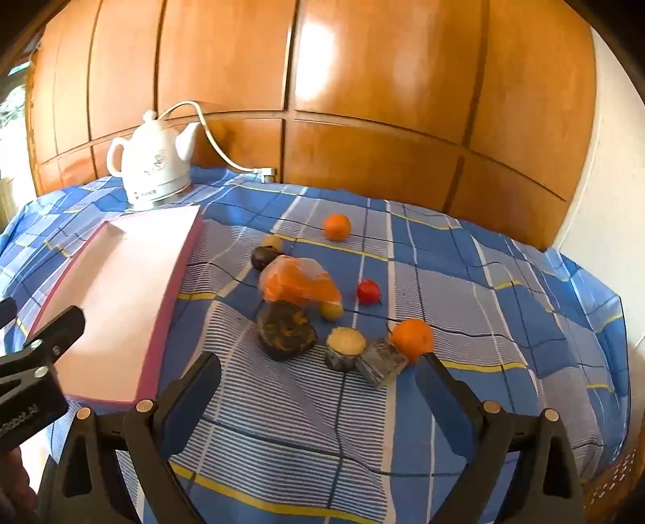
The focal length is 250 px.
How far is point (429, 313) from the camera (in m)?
0.262
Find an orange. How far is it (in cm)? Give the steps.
Pixel: (337, 226)
Opposite edges: (323, 228), (350, 228)
Size in the image = 350 - 323 = 27 px
Actual size: about 3.9 cm
Depth = focal length * actual size / size in the image = 250 * 3.9 / 27 = 36.1 cm
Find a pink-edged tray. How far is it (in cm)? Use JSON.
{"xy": [124, 277], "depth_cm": 24.3}
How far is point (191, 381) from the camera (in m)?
0.079
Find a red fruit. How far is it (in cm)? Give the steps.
Pixel: (368, 292)
Opposite edges: (368, 279), (368, 304)
Size in the image = 304 - 279 = 25 px
Actual size: about 2.6 cm
Depth = focal length * actual size / size in the image = 250 * 2.6 / 25 = 26.0 cm
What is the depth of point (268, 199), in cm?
43.7
